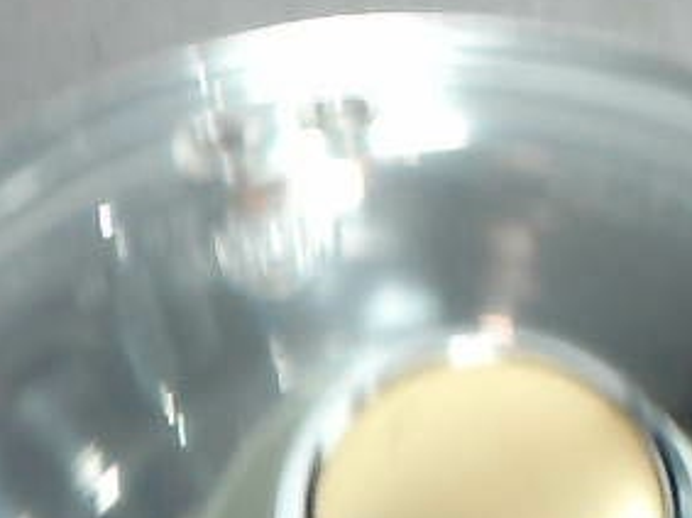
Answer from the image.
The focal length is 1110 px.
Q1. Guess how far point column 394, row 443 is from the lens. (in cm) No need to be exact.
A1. Looks like 13 centimeters.

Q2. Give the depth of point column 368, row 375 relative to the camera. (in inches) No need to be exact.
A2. It's 5 inches away.

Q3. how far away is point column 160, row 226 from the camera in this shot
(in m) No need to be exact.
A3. Around 0.23 meters.

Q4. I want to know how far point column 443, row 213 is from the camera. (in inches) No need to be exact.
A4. It's 9 inches away.

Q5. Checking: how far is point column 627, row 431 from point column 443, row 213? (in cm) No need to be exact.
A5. 12 centimeters or so.

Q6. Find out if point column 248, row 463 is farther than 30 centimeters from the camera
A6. No

